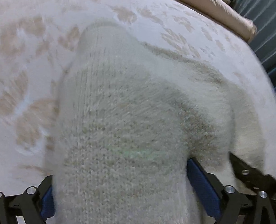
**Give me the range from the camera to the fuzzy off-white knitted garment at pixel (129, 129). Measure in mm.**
80

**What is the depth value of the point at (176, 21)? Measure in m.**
0.331

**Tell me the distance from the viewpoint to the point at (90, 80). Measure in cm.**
8.7

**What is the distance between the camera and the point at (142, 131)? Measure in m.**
0.083

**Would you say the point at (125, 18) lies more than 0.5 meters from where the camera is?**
Nope

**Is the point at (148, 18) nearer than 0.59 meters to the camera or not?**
Yep

